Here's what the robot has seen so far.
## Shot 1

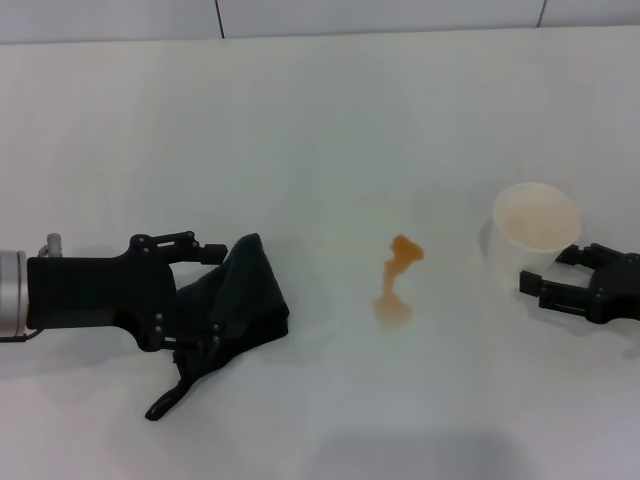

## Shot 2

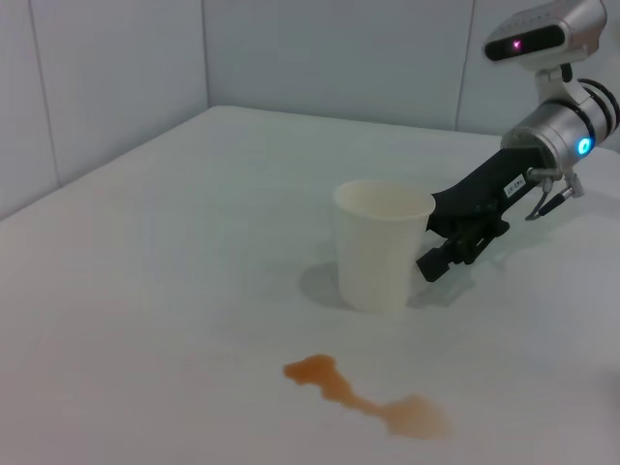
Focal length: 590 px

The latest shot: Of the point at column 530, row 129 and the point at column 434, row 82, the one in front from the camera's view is the point at column 530, row 129.
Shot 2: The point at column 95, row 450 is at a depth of 302 millimetres.
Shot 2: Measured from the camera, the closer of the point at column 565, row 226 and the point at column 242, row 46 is the point at column 565, row 226.
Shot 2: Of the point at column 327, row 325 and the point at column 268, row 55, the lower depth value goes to the point at column 327, row 325.
